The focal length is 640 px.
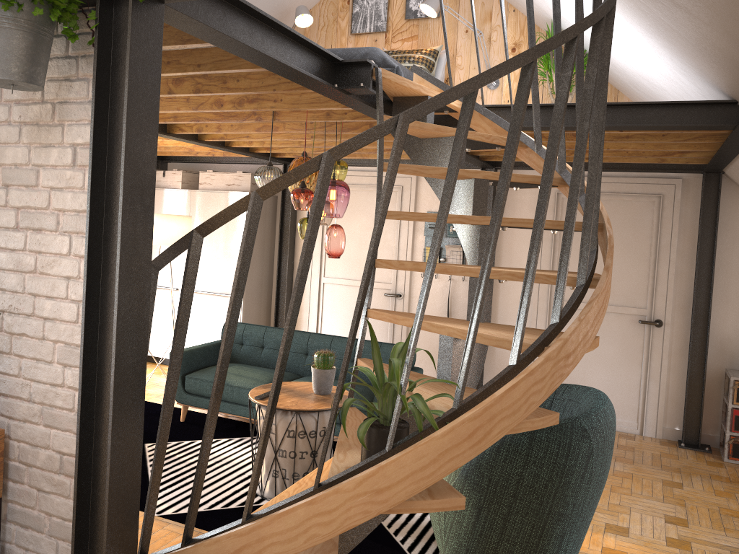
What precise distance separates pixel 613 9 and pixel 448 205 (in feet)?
4.07

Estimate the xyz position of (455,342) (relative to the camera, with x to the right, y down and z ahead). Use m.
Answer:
(0.34, 0.37, 2.54)

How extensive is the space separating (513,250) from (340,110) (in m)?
2.79

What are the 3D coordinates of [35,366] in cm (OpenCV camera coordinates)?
(-111, 39, 212)

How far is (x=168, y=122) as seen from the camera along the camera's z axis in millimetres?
4624

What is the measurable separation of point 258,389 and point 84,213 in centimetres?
239

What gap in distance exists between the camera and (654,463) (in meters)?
5.01

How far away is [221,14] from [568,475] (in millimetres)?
2377

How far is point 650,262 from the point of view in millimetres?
5699

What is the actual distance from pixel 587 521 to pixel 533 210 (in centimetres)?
358

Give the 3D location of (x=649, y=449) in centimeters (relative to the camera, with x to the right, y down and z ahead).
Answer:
(234, 167, 534)

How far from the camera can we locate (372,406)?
6.77 ft

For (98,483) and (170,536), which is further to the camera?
(170,536)

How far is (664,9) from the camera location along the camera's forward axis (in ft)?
9.77

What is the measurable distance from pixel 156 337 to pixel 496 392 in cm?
593

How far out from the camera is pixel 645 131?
12.5 ft

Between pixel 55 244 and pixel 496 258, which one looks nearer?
pixel 55 244

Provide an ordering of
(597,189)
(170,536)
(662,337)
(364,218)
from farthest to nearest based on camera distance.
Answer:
(364,218) > (662,337) > (170,536) > (597,189)

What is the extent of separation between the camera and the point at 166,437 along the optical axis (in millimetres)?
2172

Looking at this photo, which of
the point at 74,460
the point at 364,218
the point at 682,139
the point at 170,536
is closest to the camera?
the point at 74,460

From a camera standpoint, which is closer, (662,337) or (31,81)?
(31,81)

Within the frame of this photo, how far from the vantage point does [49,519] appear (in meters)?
2.10

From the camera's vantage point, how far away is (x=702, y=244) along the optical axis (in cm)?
547
